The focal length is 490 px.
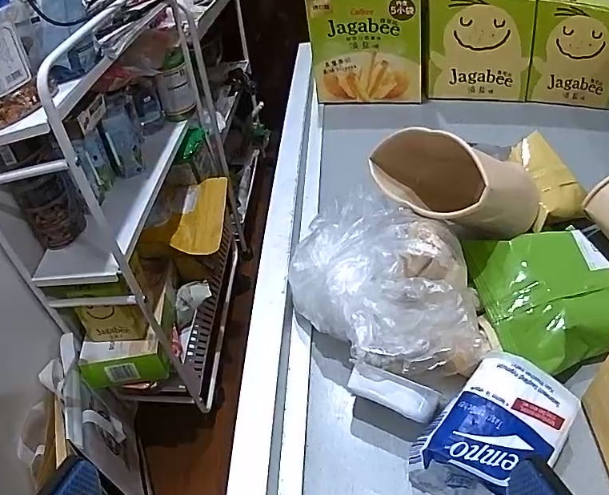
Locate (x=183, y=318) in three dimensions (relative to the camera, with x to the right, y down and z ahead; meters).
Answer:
(-0.237, 0.135, 0.936)

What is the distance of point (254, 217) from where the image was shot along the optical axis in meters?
1.481

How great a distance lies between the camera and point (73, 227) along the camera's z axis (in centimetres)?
72.2

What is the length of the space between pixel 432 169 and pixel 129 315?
601 mm

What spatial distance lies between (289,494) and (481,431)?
93 millimetres

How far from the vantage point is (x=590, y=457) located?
19.7 cm

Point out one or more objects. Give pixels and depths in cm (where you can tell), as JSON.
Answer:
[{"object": "white wire rack", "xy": [115, 167]}, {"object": "crumpled clear plastic bag", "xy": [387, 287]}, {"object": "grey steel table", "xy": [347, 488], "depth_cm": 20.7}, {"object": "green pouch", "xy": [547, 295], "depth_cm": 23.1}, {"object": "blue-white Tempo tissue pack", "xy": [495, 428], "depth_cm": 18.8}]

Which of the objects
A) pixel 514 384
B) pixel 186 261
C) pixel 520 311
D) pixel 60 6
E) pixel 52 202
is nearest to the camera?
pixel 514 384

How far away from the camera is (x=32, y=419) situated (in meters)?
0.646

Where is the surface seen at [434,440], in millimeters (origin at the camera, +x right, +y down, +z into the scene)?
(56, 81, 192)

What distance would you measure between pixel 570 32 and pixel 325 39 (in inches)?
9.24

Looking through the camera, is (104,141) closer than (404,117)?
No

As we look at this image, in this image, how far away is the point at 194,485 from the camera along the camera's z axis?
900mm

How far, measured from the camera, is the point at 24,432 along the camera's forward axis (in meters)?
0.628

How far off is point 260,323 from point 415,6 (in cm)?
31.1

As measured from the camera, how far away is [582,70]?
0.416m

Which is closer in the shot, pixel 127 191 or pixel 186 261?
pixel 127 191

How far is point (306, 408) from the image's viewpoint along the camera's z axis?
240 millimetres
